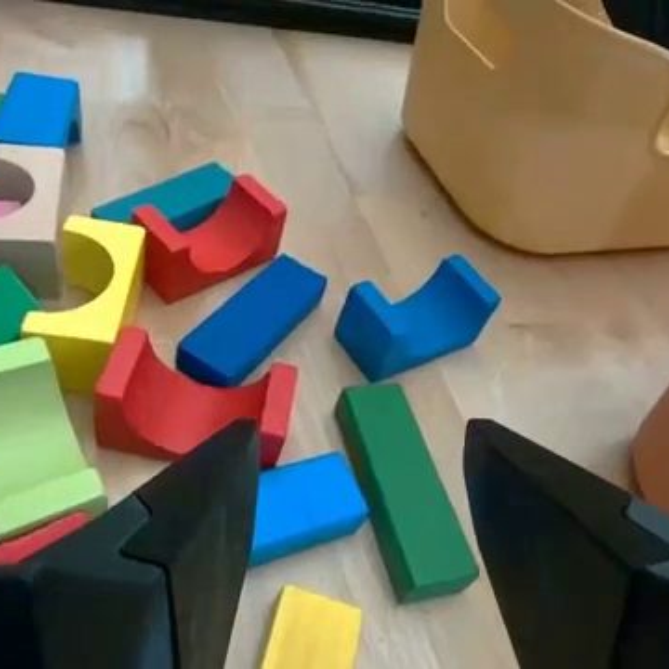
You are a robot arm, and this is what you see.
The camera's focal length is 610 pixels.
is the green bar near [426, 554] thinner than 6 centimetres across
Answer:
Yes.
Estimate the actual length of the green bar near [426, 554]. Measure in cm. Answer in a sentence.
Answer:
I'd guess 7.5 centimetres.
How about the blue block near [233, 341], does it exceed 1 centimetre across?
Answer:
Yes.
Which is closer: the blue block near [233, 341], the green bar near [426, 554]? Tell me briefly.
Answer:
The green bar, I think.
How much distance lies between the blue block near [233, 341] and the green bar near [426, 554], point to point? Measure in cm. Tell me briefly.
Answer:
Around 10.0 centimetres.
